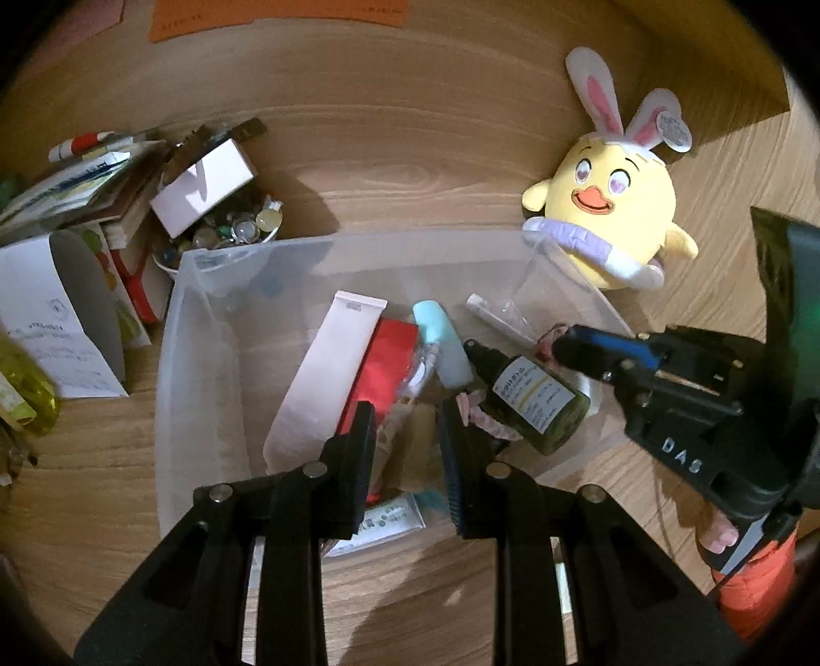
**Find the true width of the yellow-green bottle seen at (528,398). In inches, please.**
1.5 inches

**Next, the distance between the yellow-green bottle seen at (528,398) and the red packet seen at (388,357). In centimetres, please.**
8.2 centimetres or so.

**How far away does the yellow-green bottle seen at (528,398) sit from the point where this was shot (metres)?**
The yellow-green bottle seen at (528,398) sits about 0.159 metres away.

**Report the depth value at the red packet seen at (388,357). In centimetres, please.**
It's roughly 18.2 centimetres from the lens.

